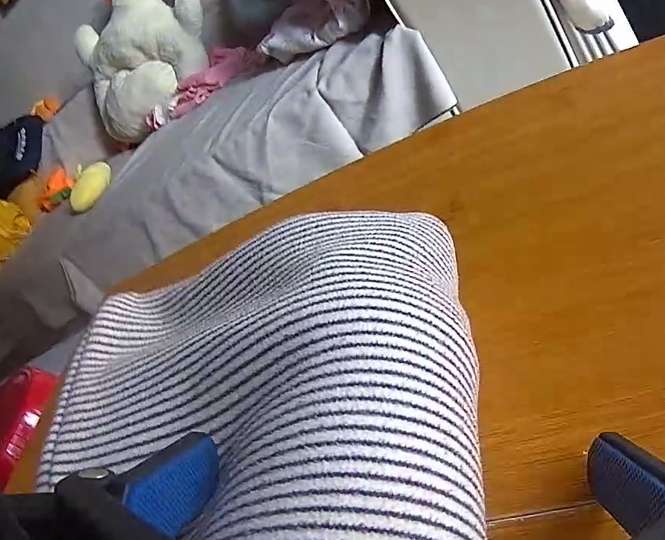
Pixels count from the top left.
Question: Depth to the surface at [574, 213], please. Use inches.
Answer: Looks like 8.5 inches.

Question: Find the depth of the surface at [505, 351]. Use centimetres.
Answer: Its depth is about 18.9 centimetres.

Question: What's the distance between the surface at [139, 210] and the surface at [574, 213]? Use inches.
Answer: Close to 46.1 inches.

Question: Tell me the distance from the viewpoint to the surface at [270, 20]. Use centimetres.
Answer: Looks like 136.3 centimetres.

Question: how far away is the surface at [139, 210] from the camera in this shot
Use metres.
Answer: It's roughly 1.246 metres from the lens.

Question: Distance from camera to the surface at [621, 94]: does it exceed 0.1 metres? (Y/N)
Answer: Y

